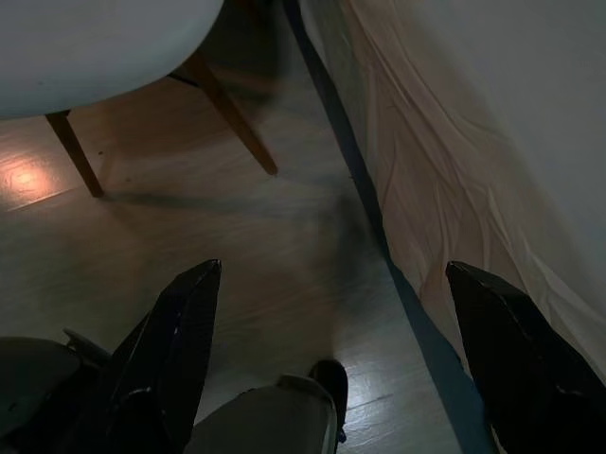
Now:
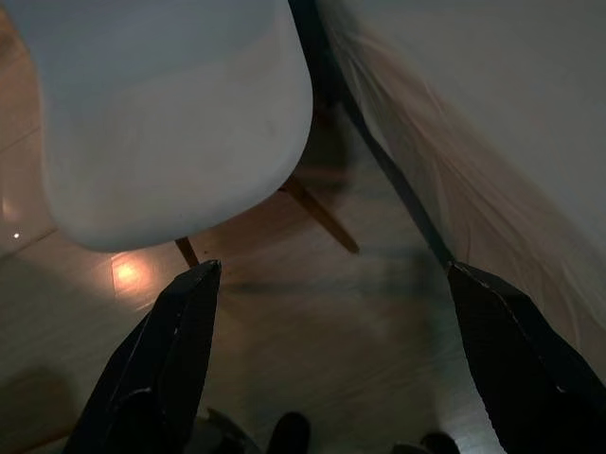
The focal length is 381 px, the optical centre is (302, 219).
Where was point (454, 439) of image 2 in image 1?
[344, 367]
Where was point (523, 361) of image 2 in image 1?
on the gripper
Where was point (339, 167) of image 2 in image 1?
[268, 77]
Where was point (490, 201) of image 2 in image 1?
[426, 114]
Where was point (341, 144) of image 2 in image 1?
[274, 50]
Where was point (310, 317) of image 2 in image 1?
[215, 237]
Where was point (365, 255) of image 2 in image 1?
[283, 178]
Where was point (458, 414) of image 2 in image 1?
[352, 344]
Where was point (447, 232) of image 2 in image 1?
[371, 154]
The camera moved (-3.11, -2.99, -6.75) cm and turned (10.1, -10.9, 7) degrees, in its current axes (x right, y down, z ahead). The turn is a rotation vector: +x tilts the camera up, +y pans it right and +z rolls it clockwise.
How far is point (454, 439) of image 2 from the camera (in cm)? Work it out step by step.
Match in image 1: (344, 367)
Lens distortion: small
Corrected for the turn = (344, 367) rotated by (-10.1, 10.9, -7) degrees = (453, 448)
Shift in y = 448 − 439 = 9 px, too small to triangulate
Depth by eye ≈ 61.9 cm
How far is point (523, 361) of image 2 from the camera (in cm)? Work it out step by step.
Match in image 1: it moves with the camera, so can't triangulate
Depth by eye ≈ 7.4 cm
